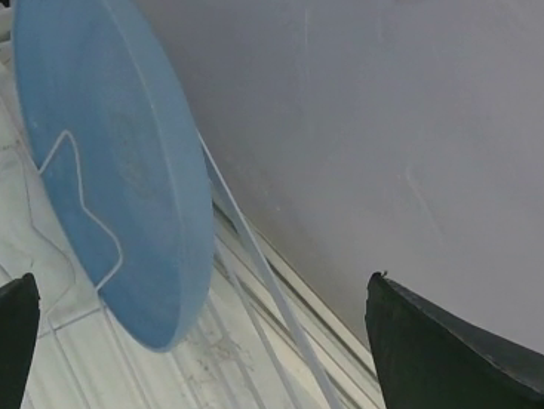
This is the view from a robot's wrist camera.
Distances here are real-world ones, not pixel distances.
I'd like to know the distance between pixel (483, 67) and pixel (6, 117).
29.4 centimetres
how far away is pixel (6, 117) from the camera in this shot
37.3 centimetres
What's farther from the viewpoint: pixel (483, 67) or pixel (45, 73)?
pixel (45, 73)
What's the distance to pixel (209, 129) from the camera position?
40.2 centimetres
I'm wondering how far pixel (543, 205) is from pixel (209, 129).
21.9 centimetres
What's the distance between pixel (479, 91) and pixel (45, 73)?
22.2 centimetres
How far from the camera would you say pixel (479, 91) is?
24.5 centimetres
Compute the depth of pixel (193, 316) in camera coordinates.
25.7 centimetres
